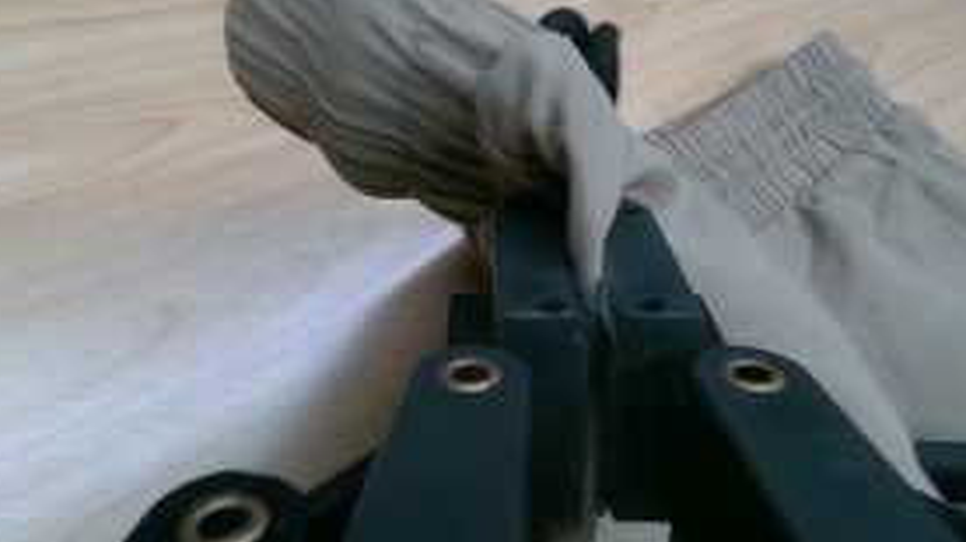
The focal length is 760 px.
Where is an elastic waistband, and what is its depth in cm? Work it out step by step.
Location: (761, 145)
Edge pixels: (743, 84), (815, 179)
Apparent span = √((815 − 743)² + (179 − 84)²) = 119 px
Actual span ≈ 5.2 cm
Depth = focal length × actual span ÷ apparent span = 760 × 5.2 ÷ 119 = 33.2 cm
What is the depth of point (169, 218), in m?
0.222
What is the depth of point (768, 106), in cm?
33.7
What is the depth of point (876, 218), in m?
0.319
